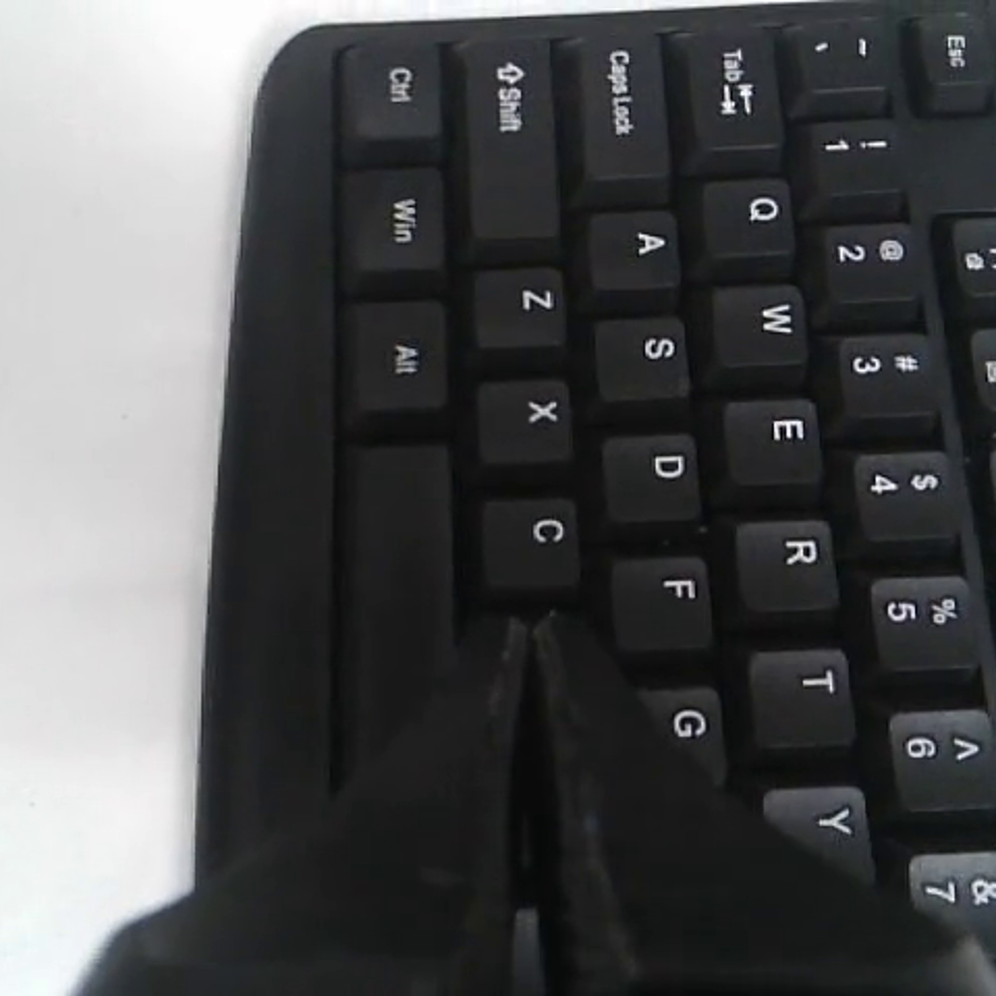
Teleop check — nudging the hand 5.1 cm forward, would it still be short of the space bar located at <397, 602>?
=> no
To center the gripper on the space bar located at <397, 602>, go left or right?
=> left
